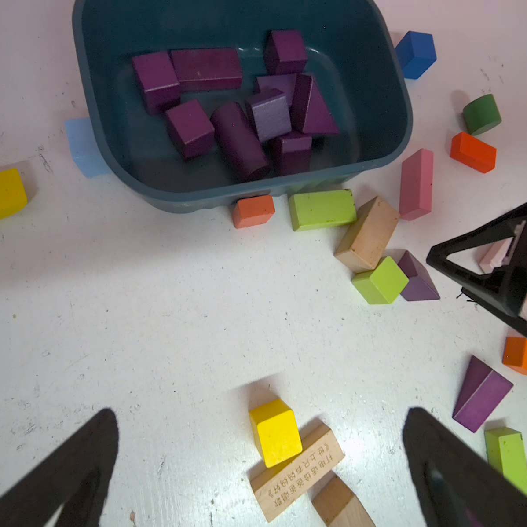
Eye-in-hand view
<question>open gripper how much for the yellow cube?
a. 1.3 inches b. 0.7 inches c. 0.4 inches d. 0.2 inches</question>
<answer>a</answer>
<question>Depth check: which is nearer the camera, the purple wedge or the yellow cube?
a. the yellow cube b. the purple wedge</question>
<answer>a</answer>
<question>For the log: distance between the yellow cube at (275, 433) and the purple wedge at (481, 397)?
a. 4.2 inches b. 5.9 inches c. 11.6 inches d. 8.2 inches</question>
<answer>d</answer>
